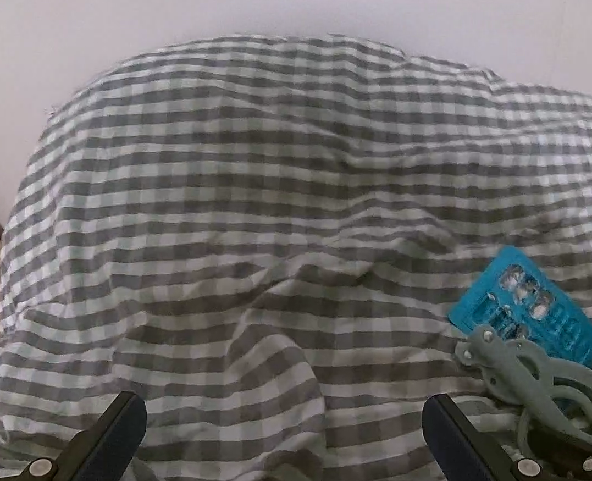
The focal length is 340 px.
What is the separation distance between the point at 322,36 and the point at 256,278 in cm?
21.7

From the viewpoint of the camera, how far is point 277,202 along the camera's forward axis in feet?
0.689

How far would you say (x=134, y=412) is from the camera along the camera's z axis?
8.7 centimetres

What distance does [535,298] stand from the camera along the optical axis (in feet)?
0.531

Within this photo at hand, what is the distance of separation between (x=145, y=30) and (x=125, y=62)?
66 millimetres

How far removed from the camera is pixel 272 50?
0.777ft

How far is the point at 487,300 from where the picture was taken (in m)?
0.170

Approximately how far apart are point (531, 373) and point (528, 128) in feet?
0.634

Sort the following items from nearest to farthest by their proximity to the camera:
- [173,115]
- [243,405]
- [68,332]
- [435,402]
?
[435,402], [243,405], [68,332], [173,115]

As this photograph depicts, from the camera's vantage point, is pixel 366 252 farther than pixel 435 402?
Yes

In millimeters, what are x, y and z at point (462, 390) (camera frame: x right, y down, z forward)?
(82, 69, 139)

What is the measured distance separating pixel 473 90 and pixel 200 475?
312 millimetres

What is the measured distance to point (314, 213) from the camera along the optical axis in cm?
21.4

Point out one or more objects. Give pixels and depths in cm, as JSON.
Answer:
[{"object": "blue pack", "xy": [526, 308], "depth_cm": 16.0}, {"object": "duvet", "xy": [296, 198], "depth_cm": 21.2}]

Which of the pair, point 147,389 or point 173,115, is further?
point 173,115

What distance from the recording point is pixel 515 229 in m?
0.198

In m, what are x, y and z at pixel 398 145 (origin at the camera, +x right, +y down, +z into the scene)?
(0.071, -0.068, 0.225)

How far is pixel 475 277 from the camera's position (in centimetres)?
18.1
